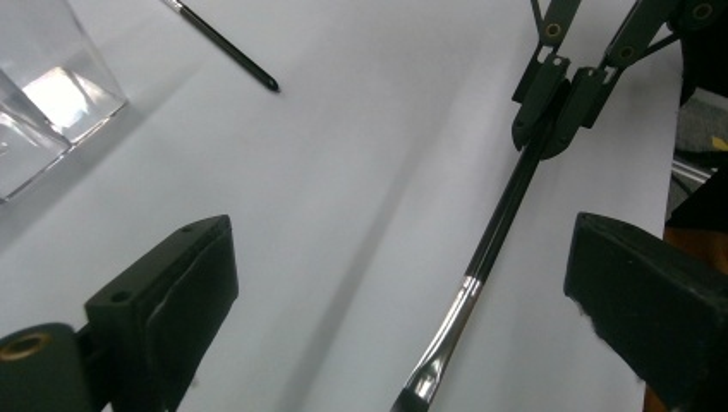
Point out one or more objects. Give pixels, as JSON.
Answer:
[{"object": "thin black brush", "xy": [502, 224]}]

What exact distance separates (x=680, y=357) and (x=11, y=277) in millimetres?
242

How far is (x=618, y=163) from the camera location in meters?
0.25

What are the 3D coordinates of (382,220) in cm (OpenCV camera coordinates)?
(1.0, 0.8, 20.8)

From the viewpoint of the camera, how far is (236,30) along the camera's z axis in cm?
26.9

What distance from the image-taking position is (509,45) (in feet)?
0.97

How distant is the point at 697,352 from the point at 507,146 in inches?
7.83

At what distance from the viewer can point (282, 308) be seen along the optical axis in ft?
0.58

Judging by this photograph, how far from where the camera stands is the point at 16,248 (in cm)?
17.7

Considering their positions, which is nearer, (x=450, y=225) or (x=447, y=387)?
(x=447, y=387)

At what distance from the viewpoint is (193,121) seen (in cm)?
22.5

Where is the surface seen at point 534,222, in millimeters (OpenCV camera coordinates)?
(100, 10, 218)

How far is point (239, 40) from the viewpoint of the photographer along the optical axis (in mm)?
264

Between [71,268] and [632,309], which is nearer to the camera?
[632,309]

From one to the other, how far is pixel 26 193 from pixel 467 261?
0.23 metres

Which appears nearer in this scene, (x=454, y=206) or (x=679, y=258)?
(x=679, y=258)

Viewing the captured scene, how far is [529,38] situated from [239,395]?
0.32 m

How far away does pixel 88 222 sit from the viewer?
187 mm
